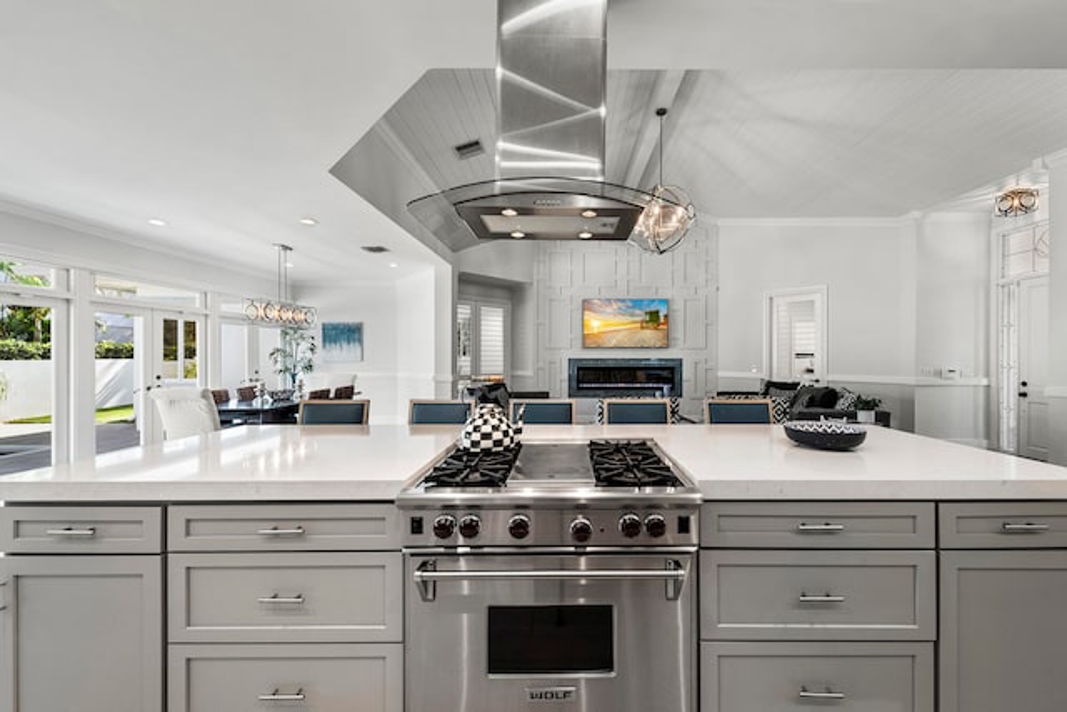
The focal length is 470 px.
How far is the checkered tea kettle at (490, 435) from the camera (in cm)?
174.3
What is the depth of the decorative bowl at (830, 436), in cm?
180.5
